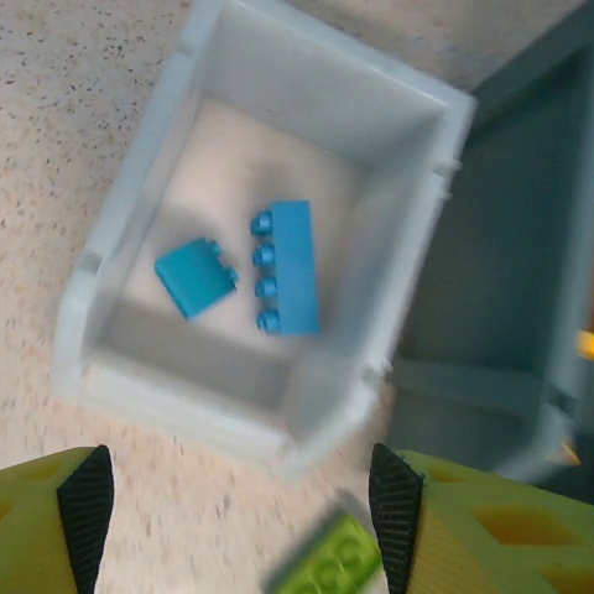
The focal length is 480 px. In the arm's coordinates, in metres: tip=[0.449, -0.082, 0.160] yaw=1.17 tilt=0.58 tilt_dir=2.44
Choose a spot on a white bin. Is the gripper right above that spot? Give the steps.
White bin: pixel (129, 185)
Going straight down, the gripper lands at: (193, 398)
Offset right in the picture ≈ -0.027 m
Offset up in the picture ≈ 0.081 m
Picture right, in the arm's axes = (cos(yaw), sin(yaw)) = (cos(1.17), sin(1.17)) = (0.390, 0.921)
Picture up, in the arm's axes = (-sin(yaw), cos(yaw)) = (-0.921, 0.390)
Move = offset right × picture right + offset up × picture up = -0.027 × (0.390, 0.921) + 0.081 × (-0.921, 0.390) = (-0.085, 0.007) m
Goal = tip + move = (0.449, -0.082) + (-0.085, 0.007) = (0.364, -0.075) m
Length of the move = √((-0.085)² + 0.007²) = 0.085 m
Lined up (within 0.02 m)? 0.085 ≥ 0.02, so no
